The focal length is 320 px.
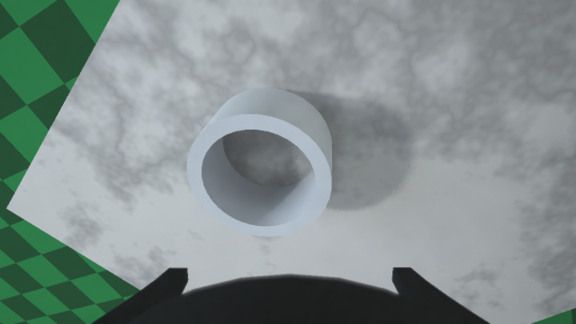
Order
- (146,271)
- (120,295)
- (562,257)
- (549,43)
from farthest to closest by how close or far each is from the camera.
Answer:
1. (120,295)
2. (146,271)
3. (562,257)
4. (549,43)

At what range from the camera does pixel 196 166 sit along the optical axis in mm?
211

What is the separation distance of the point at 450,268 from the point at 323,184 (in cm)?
17.4

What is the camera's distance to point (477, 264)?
0.288m

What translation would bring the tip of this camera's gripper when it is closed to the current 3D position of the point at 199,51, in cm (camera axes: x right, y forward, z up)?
(-6.1, 11.1, 11.3)

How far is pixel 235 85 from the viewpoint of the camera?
0.754ft

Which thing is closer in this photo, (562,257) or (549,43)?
(549,43)

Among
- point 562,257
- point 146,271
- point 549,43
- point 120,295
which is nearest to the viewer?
point 549,43

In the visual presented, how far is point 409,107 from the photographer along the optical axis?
22.3 centimetres

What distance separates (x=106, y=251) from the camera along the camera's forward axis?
34.2 centimetres

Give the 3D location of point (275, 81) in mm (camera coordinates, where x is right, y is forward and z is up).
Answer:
(-8, 225, 56)

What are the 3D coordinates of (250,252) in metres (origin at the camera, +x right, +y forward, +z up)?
(-0.036, 0.316, -0.088)

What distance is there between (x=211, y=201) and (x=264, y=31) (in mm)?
118

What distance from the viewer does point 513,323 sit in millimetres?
322

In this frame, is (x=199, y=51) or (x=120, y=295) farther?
(x=120, y=295)

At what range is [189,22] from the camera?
0.212m

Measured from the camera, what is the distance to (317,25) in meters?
0.203

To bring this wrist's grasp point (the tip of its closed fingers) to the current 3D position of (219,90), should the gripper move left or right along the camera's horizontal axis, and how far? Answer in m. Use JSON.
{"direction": "left", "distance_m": 0.050}

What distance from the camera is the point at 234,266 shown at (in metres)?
0.329

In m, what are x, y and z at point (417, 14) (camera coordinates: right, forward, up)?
(0.077, 0.193, 0.088)

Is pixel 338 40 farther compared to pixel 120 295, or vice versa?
pixel 120 295

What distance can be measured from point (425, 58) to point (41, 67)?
273 millimetres

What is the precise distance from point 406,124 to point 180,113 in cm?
16.7

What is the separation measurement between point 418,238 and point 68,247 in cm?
35.4

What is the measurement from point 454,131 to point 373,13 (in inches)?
3.91

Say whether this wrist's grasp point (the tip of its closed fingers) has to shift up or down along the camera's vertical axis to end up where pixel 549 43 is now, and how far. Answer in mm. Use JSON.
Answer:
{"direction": "up", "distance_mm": 108}

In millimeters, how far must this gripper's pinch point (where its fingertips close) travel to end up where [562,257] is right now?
285
